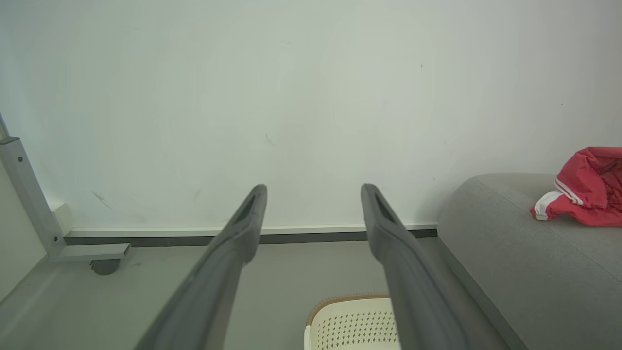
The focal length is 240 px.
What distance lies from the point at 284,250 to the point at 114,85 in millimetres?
635

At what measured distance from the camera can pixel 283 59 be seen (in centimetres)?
57.1

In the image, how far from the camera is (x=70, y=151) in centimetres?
57.4

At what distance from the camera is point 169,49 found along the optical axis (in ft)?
1.717

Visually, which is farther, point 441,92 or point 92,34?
point 441,92

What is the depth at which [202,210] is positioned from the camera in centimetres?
71.0

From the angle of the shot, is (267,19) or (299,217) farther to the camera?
(299,217)

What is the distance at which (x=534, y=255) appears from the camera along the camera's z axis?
47.4cm

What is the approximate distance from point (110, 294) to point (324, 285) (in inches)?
21.59

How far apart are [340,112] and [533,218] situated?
502 mm

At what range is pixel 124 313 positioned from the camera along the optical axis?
539 mm

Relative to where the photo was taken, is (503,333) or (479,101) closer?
(503,333)

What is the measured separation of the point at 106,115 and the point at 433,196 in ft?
3.236

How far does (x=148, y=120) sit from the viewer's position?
0.579m

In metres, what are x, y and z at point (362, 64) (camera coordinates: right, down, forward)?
(0.131, -0.263, 0.606)

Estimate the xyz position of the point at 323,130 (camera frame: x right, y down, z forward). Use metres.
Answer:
(0.034, -0.105, 0.664)

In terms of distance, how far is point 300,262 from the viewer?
73.9cm

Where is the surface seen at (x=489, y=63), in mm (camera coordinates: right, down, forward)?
(501, -293, 656)

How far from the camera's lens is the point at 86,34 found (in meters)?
0.484

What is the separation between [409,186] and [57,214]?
1.021m

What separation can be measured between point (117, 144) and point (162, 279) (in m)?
0.372
